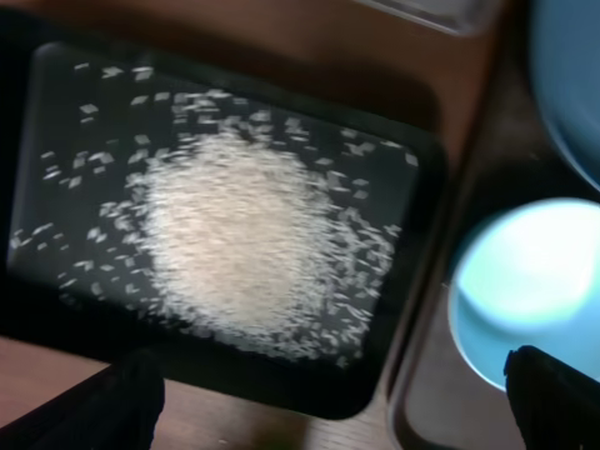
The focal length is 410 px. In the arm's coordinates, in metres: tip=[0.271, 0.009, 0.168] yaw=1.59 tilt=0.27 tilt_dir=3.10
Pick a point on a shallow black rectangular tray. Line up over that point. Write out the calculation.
Shallow black rectangular tray: at (5, 305)
Where the gripper would land: (326, 228)
Error right in the picture ≈ -0.212 m
Error up in the picture ≈ -0.052 m
Picture right, in the arm's axes = (cos(yaw), sin(yaw)) = (cos(1.59), sin(1.59)) = (-0.019, 1.000)
Picture up, in the arm's axes = (-sin(yaw), cos(yaw)) = (-1.000, -0.019)
Move = error right × picture right + error up × picture up = -0.212 × (-0.019, 1.000) + (-0.052) × (-1.000, -0.019) = (0.056, -0.211) m
Target = tip + move = (0.271, 0.009) + (0.056, -0.211) = (0.327, -0.202) m
Length of the move = √(0.056² + (-0.211)²) = 0.218 m
Lined up already (within 0.02 m)? 0.218 ≥ 0.02, so no
